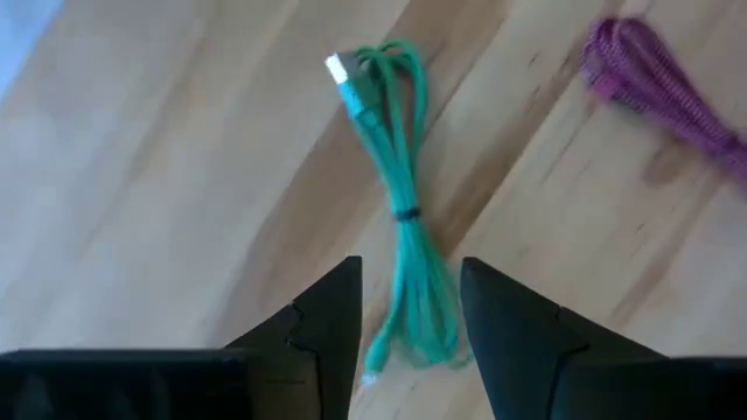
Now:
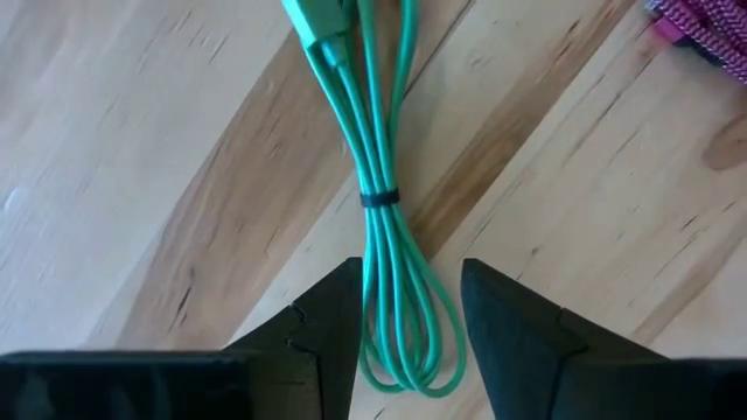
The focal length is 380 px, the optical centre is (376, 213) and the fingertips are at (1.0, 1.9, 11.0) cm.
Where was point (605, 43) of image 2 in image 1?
[559, 101]
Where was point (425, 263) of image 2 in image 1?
[442, 261]
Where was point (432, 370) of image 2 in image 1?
[453, 346]
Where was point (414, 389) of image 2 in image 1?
[440, 362]
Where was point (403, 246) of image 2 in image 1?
[423, 250]
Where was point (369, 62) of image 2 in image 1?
[395, 123]
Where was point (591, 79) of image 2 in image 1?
[552, 126]
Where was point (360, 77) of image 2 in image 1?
[390, 132]
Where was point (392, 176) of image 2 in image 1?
[415, 198]
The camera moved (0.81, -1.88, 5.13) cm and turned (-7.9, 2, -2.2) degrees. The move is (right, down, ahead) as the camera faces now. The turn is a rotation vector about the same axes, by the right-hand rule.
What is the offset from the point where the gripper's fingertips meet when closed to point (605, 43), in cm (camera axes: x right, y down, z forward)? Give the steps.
Same point in image 1: (559, 101)
Lens distortion: small
With the camera's turn undone = (559, 101) rotated by (7.9, -2, 2.2) degrees = (557, 51)
Disparity in x = 557 - 605 = -48 px
Pixels from centre = 557 - 376 = 181 px
Depth = (focal length × move right - pixels from centre × move ahead) / disparity = (380 × 0.81 - 181 × 5.13) / (-48) = (307.8 - 928.53) / (-48) = -620.73 / (-48) = 12.9 cm
Right of the camera ≈ 7.9 cm
Down from the camera ≈ -5.9 cm
Offset = (right, down, depth) - fingertips = (7.9, -5.9, 12.9) - (1.0, 1.9, 11.0) = (6.9, -7.8, 1.9) cm
Between the fingers? no
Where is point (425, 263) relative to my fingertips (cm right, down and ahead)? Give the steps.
Same point in image 1: (442, 261)
Lens distortion: small
With the camera's turn undone = (442, 261) rotated by (7.9, -2, 2.2) degrees = (427, 210)
Disparity in y = 210 - 263 = -53 px
Pixels from centre = 210 - 213 = -3 px
Depth = (focal length × move down - pixels from centre × move ahead) / disparity = (380 × (-1.88) - (-3) × 5.13) / (-53) = (-714.4 - (-15.39)) / (-53) = -699.01 / (-53) = 13.2 cm
Right of the camera = (x - centre x) × depth / focal length = (425 - 376) × 13.2 / 380 = 1.7 cm
Down from the camera = (y - centre y) × depth / focal length = (263 - 213) × 13.2 / 380 = 1.7 cm
Offset = (right, down, depth) - fingertips = (1.7, 1.7, 13.2) - (1.0, 1.9, 11.0) = (0.7, -0.2, 2.2) cm
Between the fingers? no
